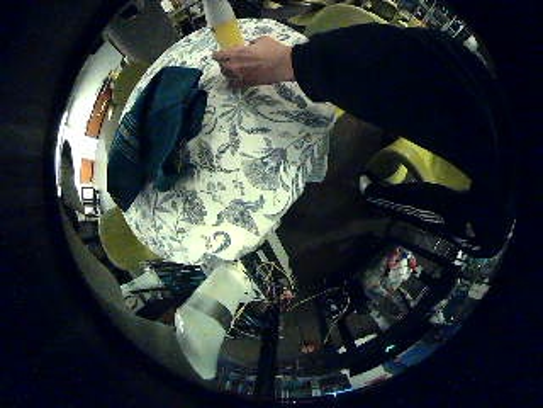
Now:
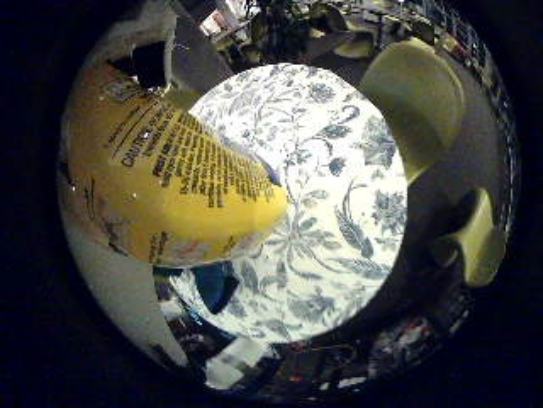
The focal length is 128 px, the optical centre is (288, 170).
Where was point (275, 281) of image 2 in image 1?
[229, 146]
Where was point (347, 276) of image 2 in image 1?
[290, 124]
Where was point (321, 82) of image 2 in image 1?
[264, 25]
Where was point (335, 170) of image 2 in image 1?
hidden
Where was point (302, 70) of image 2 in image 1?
[251, 21]
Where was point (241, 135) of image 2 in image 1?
[200, 60]
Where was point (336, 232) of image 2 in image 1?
[274, 94]
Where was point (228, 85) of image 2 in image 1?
[187, 39]
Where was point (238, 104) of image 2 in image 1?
[197, 46]
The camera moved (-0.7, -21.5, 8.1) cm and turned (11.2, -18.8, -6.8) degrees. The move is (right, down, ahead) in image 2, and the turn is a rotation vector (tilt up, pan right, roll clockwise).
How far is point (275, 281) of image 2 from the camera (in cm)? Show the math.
Same point in image 1: (229, 146)
Lens distortion: too large to triangulate
Estimated depth ≈ 19.3 cm
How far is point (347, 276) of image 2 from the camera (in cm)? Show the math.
Same point in image 1: (290, 124)
Lens distortion: too large to triangulate
Estimated depth ≈ 16.4 cm
